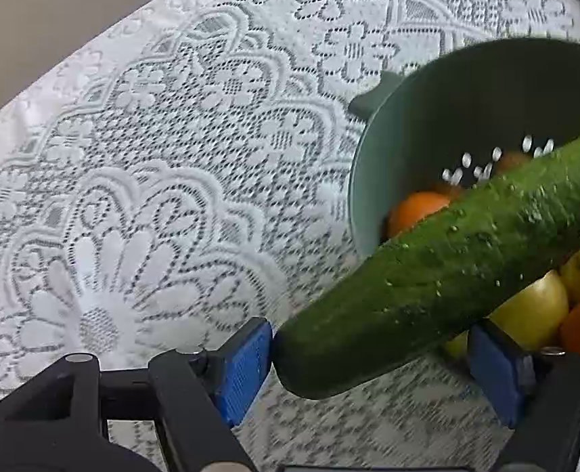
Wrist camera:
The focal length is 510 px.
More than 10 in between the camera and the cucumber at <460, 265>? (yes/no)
No.
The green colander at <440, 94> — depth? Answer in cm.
25.4 cm.
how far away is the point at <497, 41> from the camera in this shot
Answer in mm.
237 mm.
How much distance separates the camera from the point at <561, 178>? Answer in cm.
13.7 cm.
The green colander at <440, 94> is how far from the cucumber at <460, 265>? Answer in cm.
15.1 cm.
